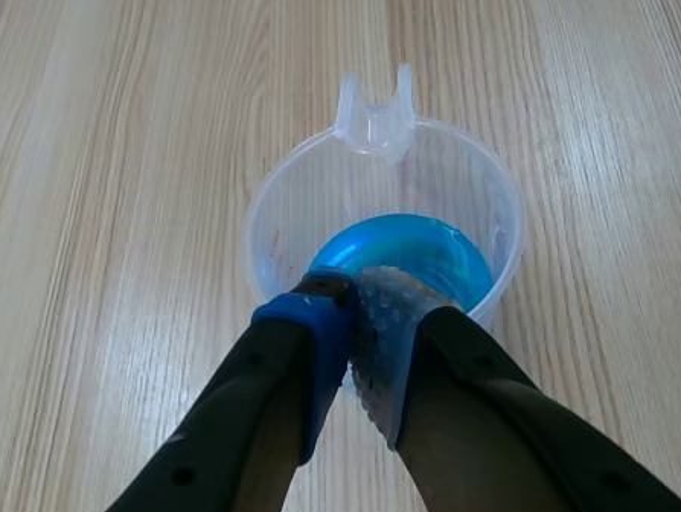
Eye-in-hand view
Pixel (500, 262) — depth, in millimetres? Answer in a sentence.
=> From where the picture was taken, pixel (500, 262) is about 207 mm away.
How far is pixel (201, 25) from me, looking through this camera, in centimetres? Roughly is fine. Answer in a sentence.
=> From the viewpoint of this photo, pixel (201, 25) is 42 cm away.
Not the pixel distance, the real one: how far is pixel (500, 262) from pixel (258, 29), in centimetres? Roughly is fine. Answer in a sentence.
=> The vector from pixel (500, 262) to pixel (258, 29) has a length of 27 cm.
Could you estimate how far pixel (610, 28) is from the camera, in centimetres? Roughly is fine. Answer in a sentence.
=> The distance from the camera to pixel (610, 28) is 34 cm.
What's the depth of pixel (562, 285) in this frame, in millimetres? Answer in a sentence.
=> Along the camera's viewing axis, pixel (562, 285) is 271 mm out.
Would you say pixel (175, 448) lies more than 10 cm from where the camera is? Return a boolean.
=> false
